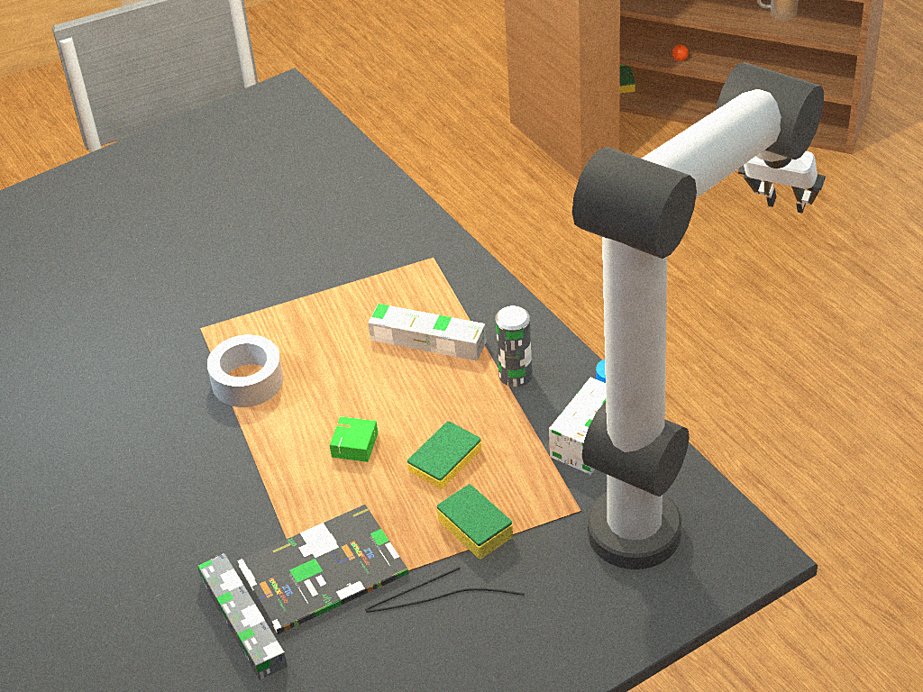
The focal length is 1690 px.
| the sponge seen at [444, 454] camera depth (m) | 2.55 |
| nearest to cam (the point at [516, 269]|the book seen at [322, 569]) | book seen at [322, 569] |
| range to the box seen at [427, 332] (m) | 2.72 |
